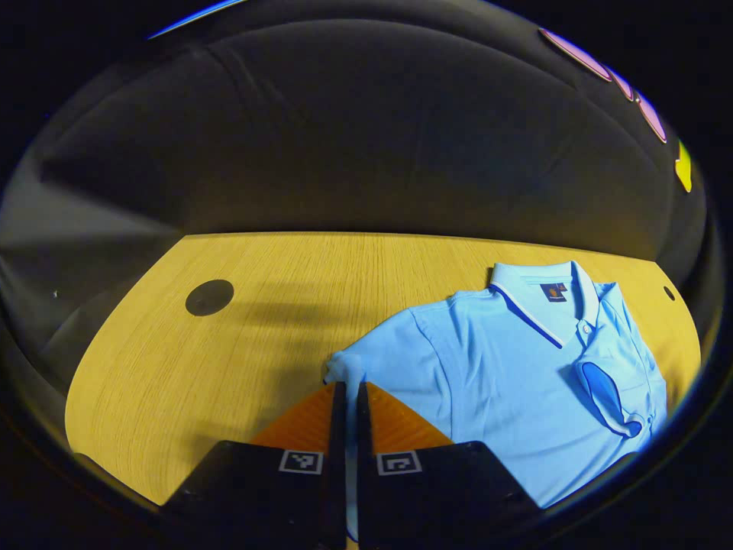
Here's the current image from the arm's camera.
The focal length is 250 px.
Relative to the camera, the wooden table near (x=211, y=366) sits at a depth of 141 millimeters.
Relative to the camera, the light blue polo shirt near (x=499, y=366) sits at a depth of 156 millimeters.
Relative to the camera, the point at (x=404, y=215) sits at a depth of 249 millimeters.
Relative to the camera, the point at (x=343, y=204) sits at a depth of 237 millimeters.
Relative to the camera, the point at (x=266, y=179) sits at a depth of 203 millimeters.
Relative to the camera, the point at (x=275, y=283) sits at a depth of 213 millimeters.
